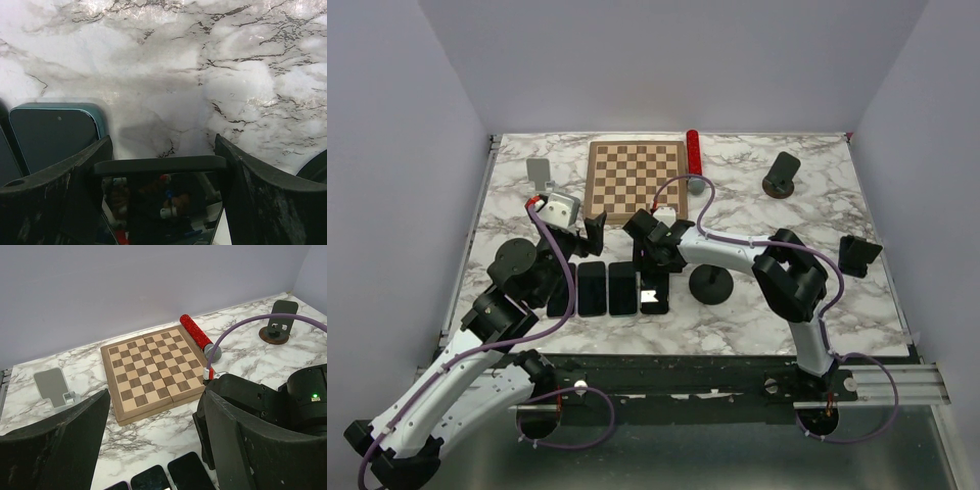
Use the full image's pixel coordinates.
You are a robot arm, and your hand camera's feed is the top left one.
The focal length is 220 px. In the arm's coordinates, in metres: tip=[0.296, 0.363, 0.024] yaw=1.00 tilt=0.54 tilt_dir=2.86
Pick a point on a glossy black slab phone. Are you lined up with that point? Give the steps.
Glossy black slab phone: at (160, 203)
Going straight down, the gripper lands at: (163, 142)
Gap right in the picture ≈ 0.008 m
Gap up in the picture ≈ -0.012 m
Picture right, in the arm's axes = (cos(yaw), sin(yaw)) = (cos(1.00), sin(1.00)) = (0.540, 0.841)
Picture up, in the arm's axes = (-sin(yaw), cos(yaw)) = (-0.841, 0.540)
Move = gap right × picture right + gap up × picture up = 0.008 × (0.540, 0.841) + (-0.012) × (-0.841, 0.540) = (0.014, 0.000) m
New position = tip + move = (0.296, 0.363) + (0.014, 0.000) = (0.310, 0.363) m
Length of the move = √(0.014² + 0.000²) = 0.014 m
Lined up (within 0.02 m)? 0.014 < 0.02, so yes
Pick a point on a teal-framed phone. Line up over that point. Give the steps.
Teal-framed phone: at (50, 132)
Going straight down, the gripper lands at: (163, 142)
Gap right in the picture ≈ -0.082 m
Gap up in the picture ≈ 0.004 m
Picture right, in the arm's axes = (cos(yaw), sin(yaw)) = (cos(1.00), sin(1.00)) = (0.540, 0.841)
Picture up, in the arm's axes = (-sin(yaw), cos(yaw)) = (-0.841, 0.540)
Move = gap right × picture right + gap up × picture up = -0.082 × (0.540, 0.841) + 0.004 × (-0.841, 0.540) = (-0.048, -0.067) m
New position = tip + move = (0.296, 0.363) + (-0.048, -0.067) = (0.248, 0.296) m
Length of the move = √((-0.048)² + (-0.067)²) = 0.082 m
Already lined up (within 0.02 m)? 0.082 ≥ 0.02, so no
